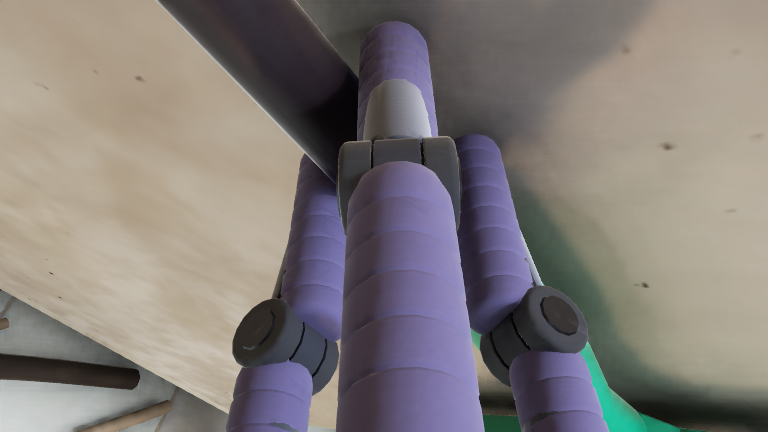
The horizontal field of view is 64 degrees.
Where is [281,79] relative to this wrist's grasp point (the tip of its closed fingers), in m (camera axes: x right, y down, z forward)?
(-0.021, -0.012, -0.025)

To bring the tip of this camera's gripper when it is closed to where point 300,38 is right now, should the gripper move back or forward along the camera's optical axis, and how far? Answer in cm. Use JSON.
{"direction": "back", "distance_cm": 2.6}

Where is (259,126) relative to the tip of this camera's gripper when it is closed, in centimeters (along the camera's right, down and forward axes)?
(-3.7, -1.2, 3.3)

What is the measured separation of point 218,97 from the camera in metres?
0.160

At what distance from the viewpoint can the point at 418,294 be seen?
6.1cm

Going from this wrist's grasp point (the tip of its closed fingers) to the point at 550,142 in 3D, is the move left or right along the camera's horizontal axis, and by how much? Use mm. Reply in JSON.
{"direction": "right", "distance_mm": 34}

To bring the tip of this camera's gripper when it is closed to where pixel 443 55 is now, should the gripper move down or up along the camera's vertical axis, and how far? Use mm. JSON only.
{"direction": "up", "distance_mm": 21}

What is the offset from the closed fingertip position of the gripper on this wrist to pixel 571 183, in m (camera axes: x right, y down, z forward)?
(0.042, 0.004, 0.016)

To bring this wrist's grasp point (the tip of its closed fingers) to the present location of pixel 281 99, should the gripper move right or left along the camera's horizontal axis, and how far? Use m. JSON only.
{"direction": "left", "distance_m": 0.022}

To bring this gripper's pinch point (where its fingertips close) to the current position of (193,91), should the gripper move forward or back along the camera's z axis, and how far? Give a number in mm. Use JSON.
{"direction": "forward", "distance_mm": 28}

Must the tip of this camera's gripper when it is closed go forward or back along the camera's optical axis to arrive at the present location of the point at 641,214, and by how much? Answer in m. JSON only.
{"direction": "forward", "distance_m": 0.018}

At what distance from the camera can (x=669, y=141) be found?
5.07 inches

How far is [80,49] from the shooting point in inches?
6.27

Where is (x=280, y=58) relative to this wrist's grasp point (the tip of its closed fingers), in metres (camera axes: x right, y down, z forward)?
(-0.021, -0.015, -0.027)

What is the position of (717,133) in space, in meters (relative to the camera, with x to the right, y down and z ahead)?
(0.067, -0.017, 0.123)

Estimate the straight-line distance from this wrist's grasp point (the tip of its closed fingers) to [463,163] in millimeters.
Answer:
15

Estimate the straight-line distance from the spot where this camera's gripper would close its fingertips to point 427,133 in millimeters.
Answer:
38

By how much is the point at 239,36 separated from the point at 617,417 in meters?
0.174
